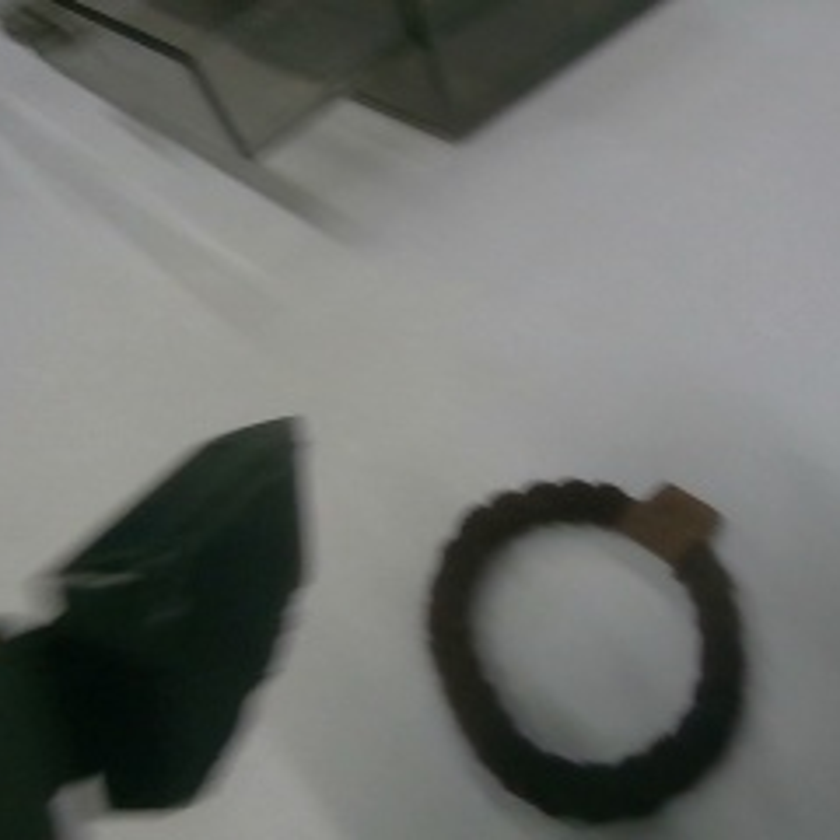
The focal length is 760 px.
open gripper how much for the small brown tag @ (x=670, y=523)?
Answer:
Approximately 1.4 cm
